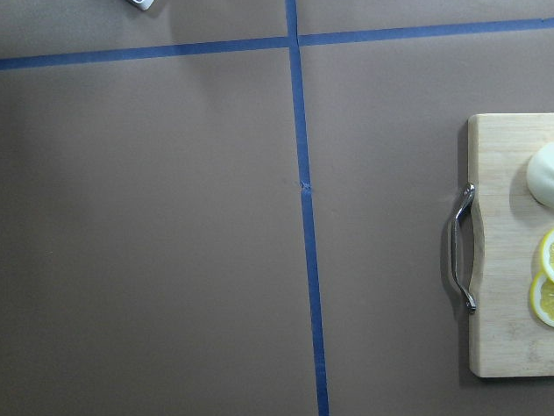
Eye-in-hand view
Input: How far is the point at x=192, y=327 from the point at x=550, y=60? Use mm. Roughly is fine.
Output: Roughly 416 millimetres
Input: Next, the distance between the point at x=313, y=301 and the point at x=129, y=263. Use mm. Roughly is fine.
Output: Roughly 175 millimetres
Input: distance from camera to the point at x=129, y=263? Use mm. Roughly is fine.
Output: Roughly 380 millimetres
Input: Where along the depth axis is the point at x=313, y=301, counting from the camera? Use mm. Roughly is fine.
Output: Roughly 381 millimetres
Input: How far is the point at x=29, y=389 from where the picture was taken? Use mm. Roughly is fine.
Output: Roughly 381 millimetres
Input: What's the depth of the point at x=550, y=60 in this frame? Use mm. Roughly is fine.
Output: Roughly 378 millimetres
Input: Please tell me the depth of the point at x=192, y=327 as seen from the camera. Use mm. Roughly is fine.
Output: Roughly 381 millimetres
